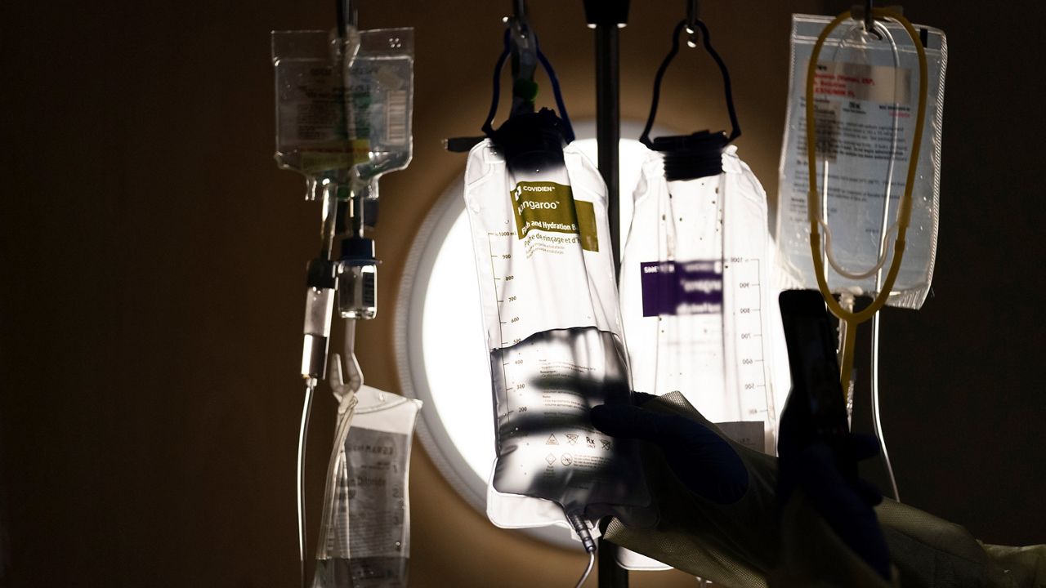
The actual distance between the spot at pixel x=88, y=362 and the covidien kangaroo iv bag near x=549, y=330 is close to 46.2 cm.
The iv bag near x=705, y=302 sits 102.2 cm from the camera.
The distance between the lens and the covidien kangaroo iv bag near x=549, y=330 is 92.0 cm.
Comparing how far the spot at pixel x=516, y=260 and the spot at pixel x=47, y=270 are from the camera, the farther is the spot at pixel x=47, y=270.
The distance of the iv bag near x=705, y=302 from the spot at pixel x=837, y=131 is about 18.7 cm.
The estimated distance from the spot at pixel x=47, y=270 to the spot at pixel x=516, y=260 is 46.4 cm.
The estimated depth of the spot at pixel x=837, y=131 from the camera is 104.9 cm.
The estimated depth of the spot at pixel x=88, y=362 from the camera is 112.6 cm.
